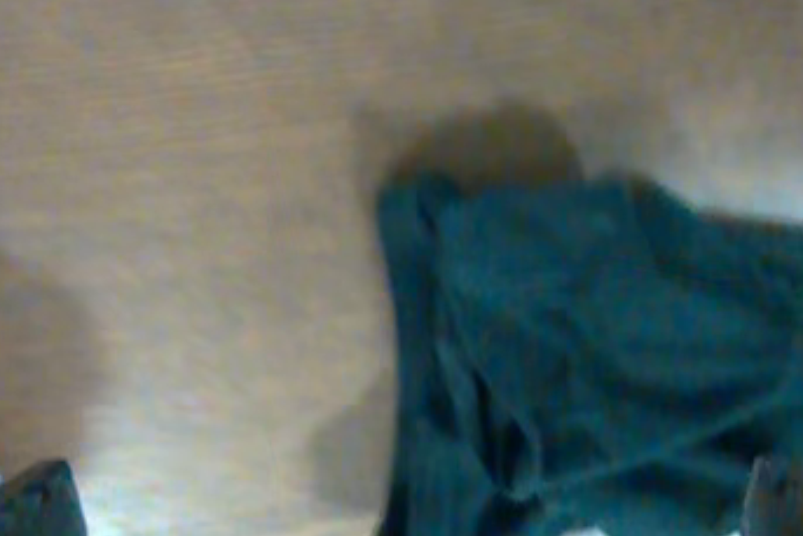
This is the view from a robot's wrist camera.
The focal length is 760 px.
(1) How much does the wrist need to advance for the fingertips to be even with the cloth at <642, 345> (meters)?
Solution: approx. 0.162 m
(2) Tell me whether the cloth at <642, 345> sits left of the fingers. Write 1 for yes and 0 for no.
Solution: 0
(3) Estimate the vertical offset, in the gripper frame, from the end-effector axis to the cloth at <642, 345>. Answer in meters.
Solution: down 0.089 m
